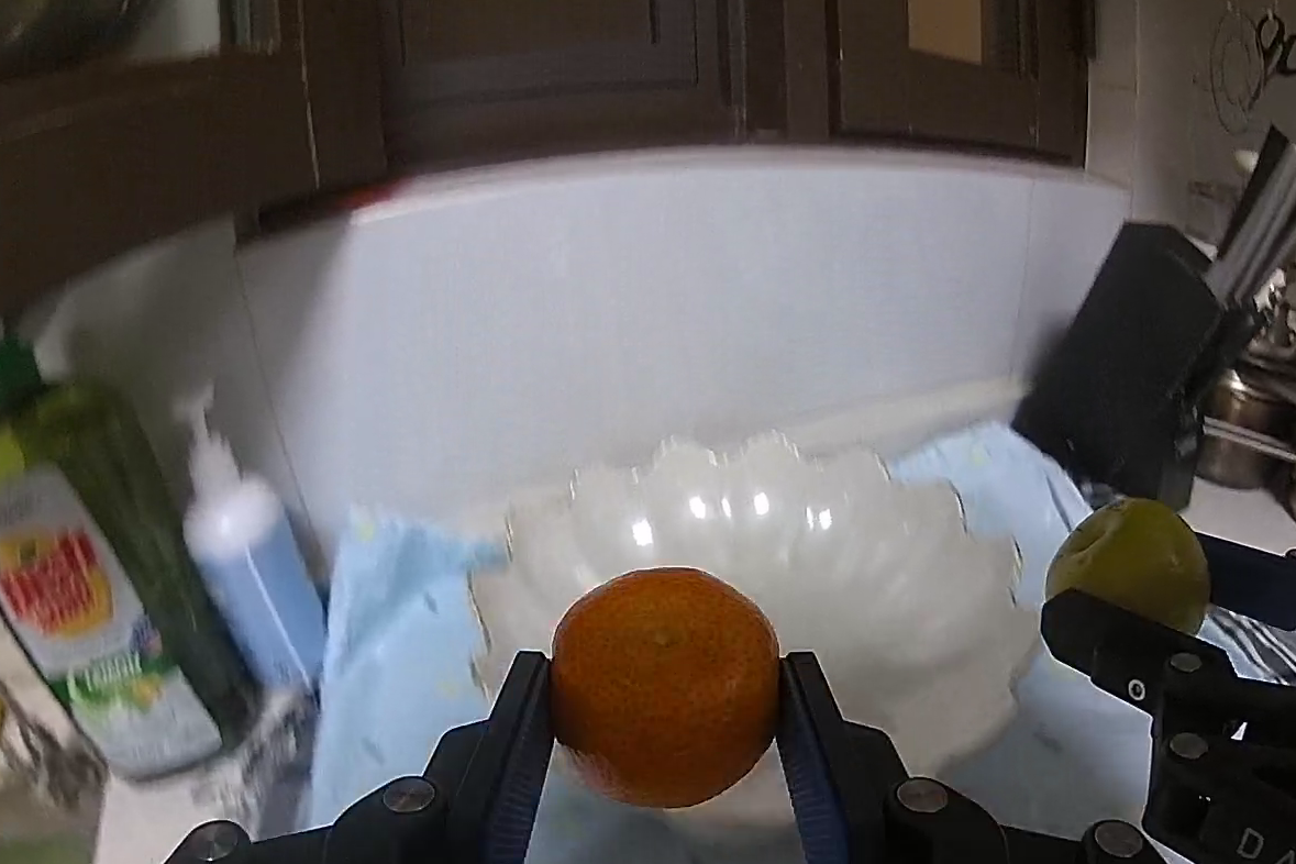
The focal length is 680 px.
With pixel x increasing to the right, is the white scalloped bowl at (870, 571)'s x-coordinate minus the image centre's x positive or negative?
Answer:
Positive
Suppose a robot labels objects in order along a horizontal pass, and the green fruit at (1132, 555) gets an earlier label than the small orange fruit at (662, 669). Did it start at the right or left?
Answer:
Right
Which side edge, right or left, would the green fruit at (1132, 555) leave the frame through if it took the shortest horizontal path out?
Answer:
Right
